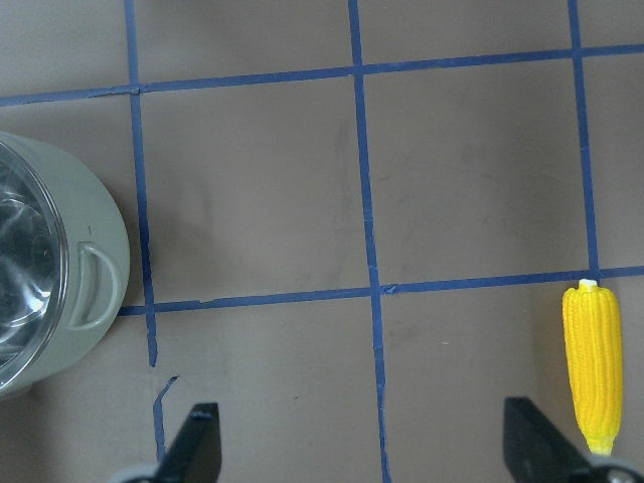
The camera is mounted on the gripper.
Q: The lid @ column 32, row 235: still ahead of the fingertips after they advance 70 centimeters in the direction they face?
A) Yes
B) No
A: B
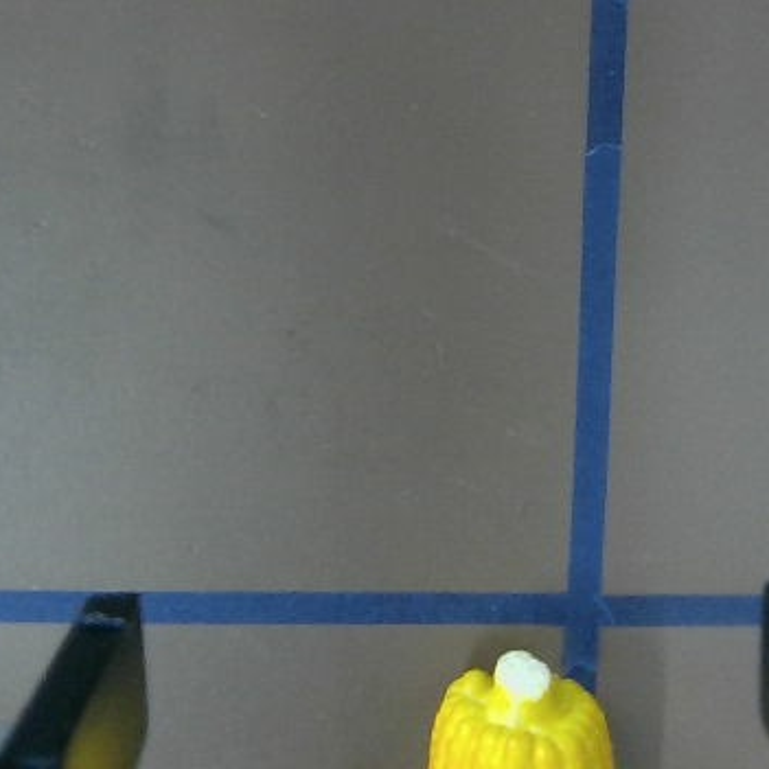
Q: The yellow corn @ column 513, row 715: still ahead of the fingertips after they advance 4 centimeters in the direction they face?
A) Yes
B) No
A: A
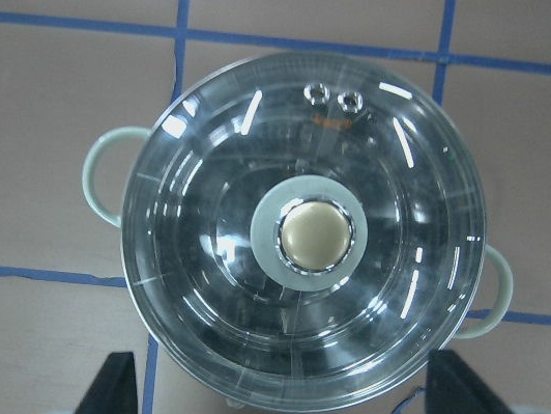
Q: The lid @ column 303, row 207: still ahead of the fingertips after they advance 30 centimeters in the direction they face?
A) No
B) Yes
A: A
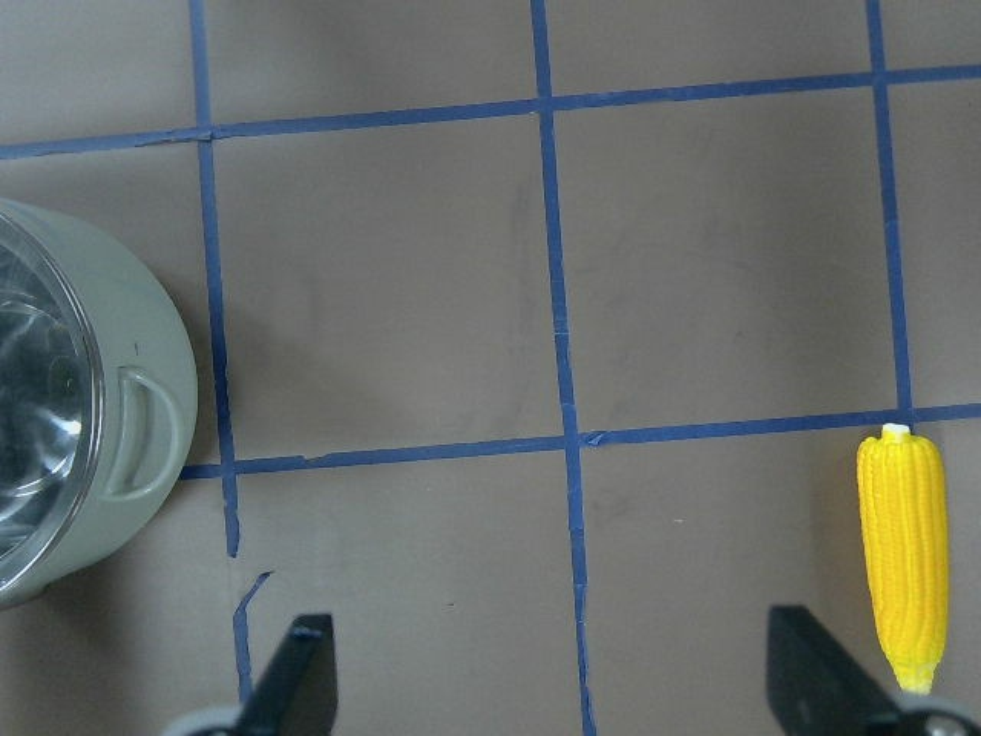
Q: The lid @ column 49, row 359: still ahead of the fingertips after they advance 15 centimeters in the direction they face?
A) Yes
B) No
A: A
